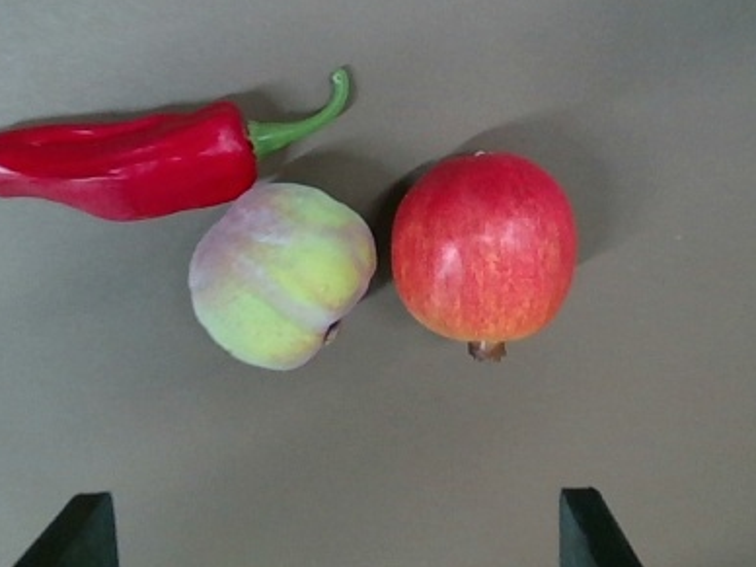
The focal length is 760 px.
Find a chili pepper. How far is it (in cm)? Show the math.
Location: (121, 160)
Edge pixels: (150, 114), (168, 216)
Apparent span = sqrt((168 - 150)^2 + (216 - 114)^2) = 104 px
Real span: about 4.4 cm
Depth = focal length * real span / apparent span = 760 * 4.4 / 104 = 32.2 cm
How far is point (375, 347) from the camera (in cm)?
38.0
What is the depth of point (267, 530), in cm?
43.5
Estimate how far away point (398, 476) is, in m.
0.412
